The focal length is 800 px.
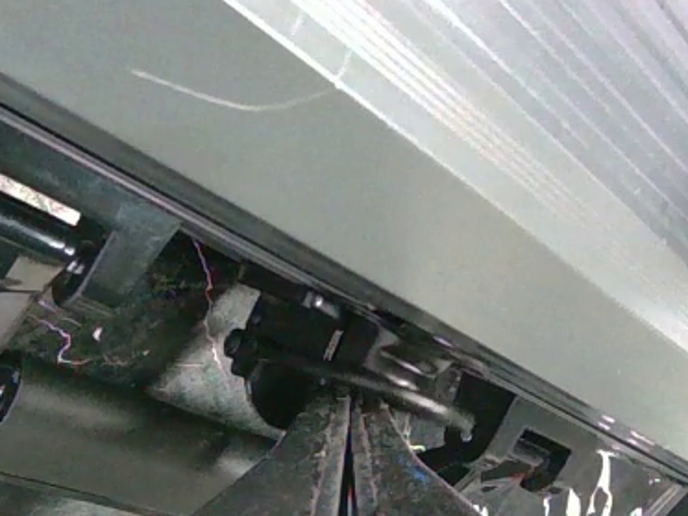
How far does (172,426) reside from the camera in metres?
0.152

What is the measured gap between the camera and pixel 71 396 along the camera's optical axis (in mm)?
139

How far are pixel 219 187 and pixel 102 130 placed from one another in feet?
0.037

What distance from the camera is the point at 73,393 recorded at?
139 mm

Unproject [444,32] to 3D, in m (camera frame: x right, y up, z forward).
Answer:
(0.009, 0.020, 0.072)

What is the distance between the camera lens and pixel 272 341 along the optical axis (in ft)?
0.454

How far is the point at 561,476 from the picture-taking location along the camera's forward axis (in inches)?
7.15

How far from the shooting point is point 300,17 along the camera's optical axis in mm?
64

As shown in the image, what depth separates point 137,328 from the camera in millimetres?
167

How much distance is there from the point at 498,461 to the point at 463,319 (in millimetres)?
90

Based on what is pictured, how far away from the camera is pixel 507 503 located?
0.251 m

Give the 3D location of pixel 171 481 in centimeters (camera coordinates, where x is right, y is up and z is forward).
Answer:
(-3.3, -4.3, 15.3)

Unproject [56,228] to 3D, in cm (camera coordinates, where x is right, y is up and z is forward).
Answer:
(-3.9, 0.4, 10.9)

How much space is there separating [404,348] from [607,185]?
0.046 metres

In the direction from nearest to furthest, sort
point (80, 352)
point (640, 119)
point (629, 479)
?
point (640, 119) → point (80, 352) → point (629, 479)

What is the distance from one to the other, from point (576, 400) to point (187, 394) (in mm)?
94

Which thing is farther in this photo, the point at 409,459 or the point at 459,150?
the point at 409,459

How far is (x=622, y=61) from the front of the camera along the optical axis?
88 millimetres

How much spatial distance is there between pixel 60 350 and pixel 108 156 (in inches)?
3.79

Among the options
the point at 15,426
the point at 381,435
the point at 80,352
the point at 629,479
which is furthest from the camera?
the point at 629,479

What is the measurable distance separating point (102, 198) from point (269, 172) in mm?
43

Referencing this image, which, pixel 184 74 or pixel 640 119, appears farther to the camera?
pixel 640 119

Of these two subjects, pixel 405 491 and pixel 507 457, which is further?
pixel 507 457
